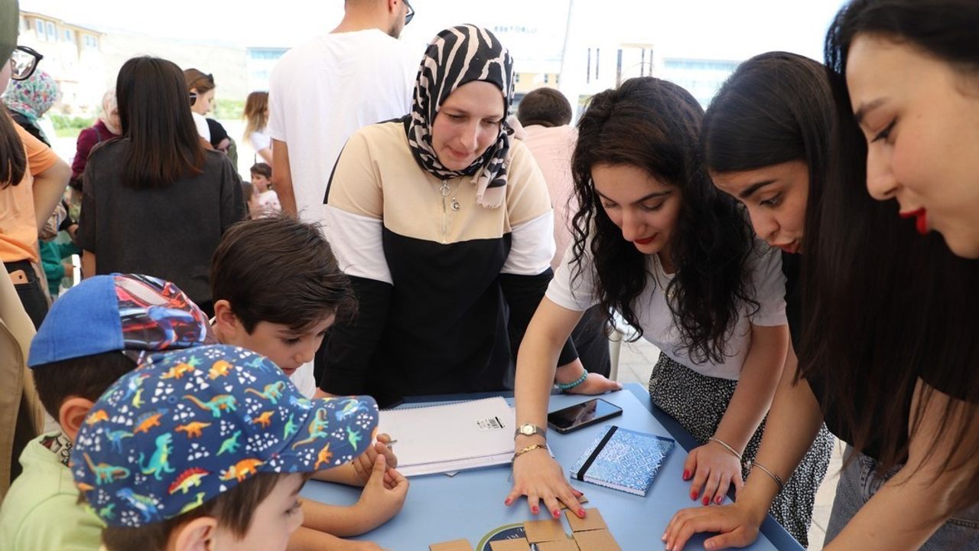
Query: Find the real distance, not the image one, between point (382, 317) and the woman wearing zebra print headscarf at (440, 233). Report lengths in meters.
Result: approx. 0.18 m
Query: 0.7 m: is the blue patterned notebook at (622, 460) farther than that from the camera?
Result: yes
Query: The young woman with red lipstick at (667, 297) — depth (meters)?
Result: approx. 1.41 m
